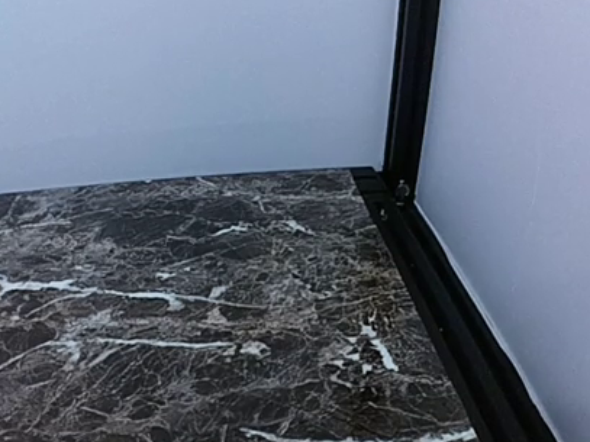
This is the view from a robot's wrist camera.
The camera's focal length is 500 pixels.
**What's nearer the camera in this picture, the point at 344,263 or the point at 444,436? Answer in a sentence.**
Comparing the point at 344,263 and the point at 444,436, the smaller distance from the camera belongs to the point at 444,436.

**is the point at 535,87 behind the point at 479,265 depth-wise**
nope

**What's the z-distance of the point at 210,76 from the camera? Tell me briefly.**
The depth of the point at 210,76 is 43.8 centimetres.

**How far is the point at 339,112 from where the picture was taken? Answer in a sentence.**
From the lens, the point at 339,112 is about 47.8 centimetres away.

